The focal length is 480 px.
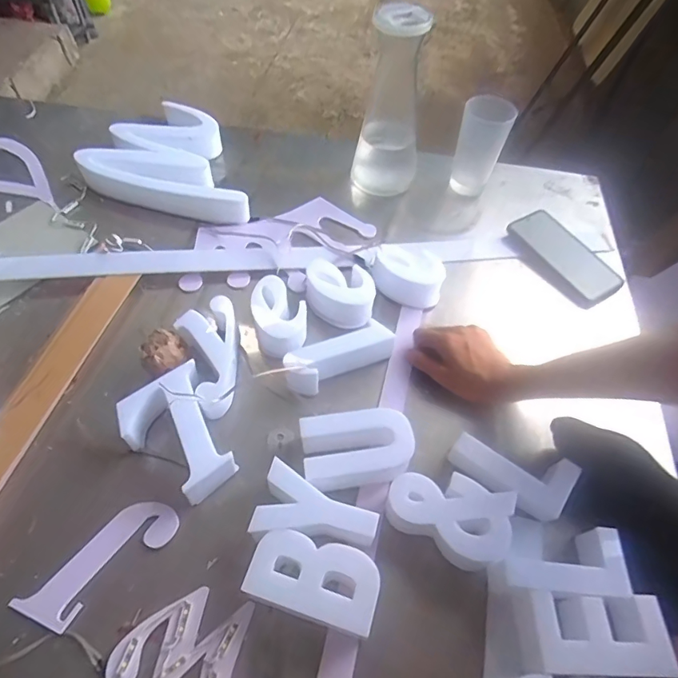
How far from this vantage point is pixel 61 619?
16.41 inches

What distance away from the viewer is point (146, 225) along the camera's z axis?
0.71 m

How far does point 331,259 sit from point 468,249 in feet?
0.67

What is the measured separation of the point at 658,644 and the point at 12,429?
2.076 feet

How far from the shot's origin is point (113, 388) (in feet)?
1.83

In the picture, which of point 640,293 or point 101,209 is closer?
point 101,209

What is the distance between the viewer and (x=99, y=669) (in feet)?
1.31

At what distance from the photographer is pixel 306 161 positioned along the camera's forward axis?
32.88 inches

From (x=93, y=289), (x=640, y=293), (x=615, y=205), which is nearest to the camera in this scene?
(x=93, y=289)

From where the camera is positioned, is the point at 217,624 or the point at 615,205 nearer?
the point at 217,624

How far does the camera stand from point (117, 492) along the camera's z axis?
0.48 m

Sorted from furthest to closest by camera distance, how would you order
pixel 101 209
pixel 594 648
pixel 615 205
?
pixel 615 205 > pixel 101 209 > pixel 594 648

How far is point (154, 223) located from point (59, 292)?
170mm

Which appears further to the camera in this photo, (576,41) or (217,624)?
(576,41)

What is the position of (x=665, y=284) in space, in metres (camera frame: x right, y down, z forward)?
(0.908, -0.154, 1.336)

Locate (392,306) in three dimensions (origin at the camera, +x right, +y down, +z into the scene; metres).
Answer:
(0.073, -0.044, 0.644)

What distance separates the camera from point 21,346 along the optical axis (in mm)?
583

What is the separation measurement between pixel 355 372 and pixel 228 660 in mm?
304

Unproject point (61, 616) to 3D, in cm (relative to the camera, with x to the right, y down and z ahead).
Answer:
(-24.0, 24.1, 41.8)

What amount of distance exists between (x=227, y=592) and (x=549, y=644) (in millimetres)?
274

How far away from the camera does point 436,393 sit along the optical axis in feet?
1.85

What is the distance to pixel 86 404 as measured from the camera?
536 mm

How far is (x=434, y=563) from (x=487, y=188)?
0.59 metres
